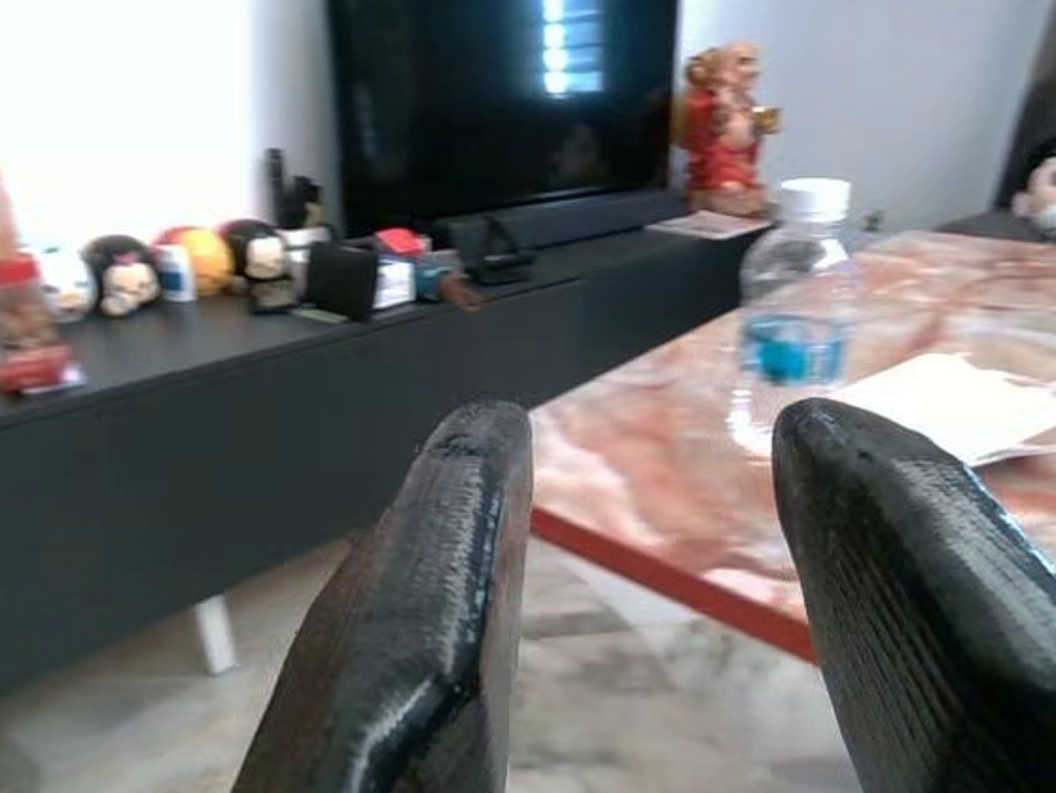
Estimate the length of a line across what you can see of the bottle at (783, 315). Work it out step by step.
Actual size ≈ 5.3 cm
Edges: (743, 313), (852, 321)
Size in pixels = √((852 - 743)² + (321 - 313)²) = 109 px
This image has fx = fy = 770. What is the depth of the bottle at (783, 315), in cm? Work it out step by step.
Distance = focal length × actual size / size in pixels = 770 × 5.3 / 109 = 37.4 cm
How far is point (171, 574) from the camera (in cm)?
97.8
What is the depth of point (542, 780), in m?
1.035
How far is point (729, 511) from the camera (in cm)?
35.5
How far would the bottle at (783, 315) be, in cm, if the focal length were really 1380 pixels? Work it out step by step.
Distance = focal length × actual size / size in pixels = 1380 × 5.3 / 109 = 67.1 cm
